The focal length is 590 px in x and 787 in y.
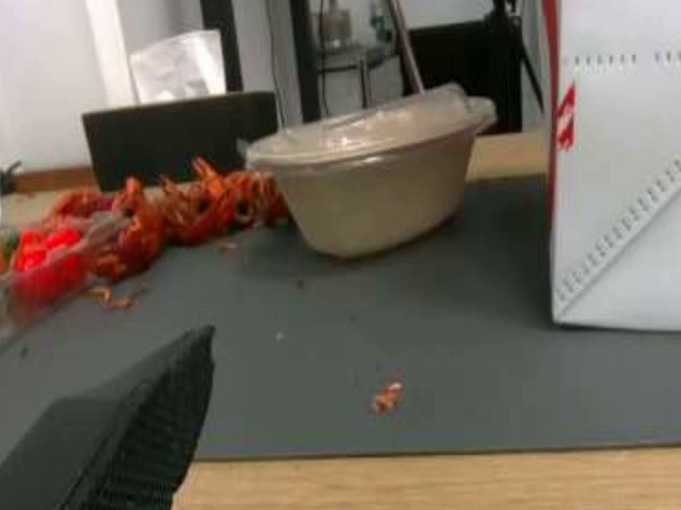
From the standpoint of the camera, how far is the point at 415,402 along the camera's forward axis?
0.247m

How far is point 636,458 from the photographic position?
190 millimetres

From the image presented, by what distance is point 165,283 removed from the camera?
1.449 ft

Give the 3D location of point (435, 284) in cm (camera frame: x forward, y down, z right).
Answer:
(35.7, 1.4, 5.9)

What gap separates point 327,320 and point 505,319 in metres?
0.101

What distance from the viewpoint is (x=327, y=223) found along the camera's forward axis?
0.405 meters

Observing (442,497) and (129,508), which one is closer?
(129,508)

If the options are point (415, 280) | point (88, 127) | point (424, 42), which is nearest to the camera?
point (415, 280)

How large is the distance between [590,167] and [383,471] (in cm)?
13.8

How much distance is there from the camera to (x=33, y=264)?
0.426 metres

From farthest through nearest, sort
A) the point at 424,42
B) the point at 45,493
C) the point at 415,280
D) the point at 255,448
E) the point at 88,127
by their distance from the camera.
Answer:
the point at 424,42 → the point at 88,127 → the point at 415,280 → the point at 255,448 → the point at 45,493

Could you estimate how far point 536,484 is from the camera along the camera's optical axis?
0.614 feet

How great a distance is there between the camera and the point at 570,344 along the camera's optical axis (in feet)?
0.867

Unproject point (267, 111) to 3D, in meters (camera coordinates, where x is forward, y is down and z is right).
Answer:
(0.801, -0.138, -0.091)

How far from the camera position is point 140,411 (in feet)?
0.298

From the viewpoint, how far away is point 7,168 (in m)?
0.915

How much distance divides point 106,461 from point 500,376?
19.9 cm

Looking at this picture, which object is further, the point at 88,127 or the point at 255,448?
the point at 88,127

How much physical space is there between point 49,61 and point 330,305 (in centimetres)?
68.5

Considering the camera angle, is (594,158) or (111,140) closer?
(594,158)

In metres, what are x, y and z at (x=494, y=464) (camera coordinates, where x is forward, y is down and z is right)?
(0.202, 0.056, 0.055)

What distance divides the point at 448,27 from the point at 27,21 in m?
2.135
